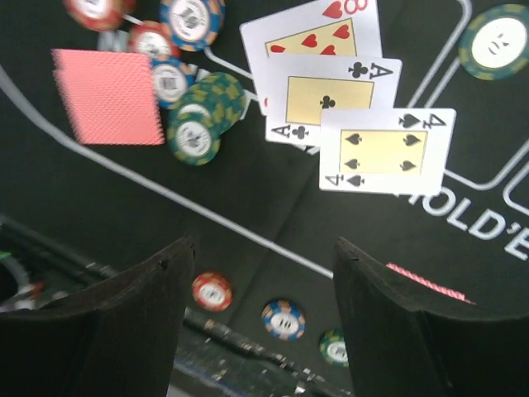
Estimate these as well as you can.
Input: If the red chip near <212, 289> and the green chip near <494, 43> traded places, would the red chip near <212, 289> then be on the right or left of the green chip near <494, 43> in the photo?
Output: right
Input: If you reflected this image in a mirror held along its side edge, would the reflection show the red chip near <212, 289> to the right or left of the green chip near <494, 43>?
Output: right
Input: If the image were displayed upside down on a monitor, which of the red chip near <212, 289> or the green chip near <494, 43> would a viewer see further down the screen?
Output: the green chip
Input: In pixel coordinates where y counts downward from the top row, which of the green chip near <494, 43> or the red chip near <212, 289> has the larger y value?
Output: the red chip
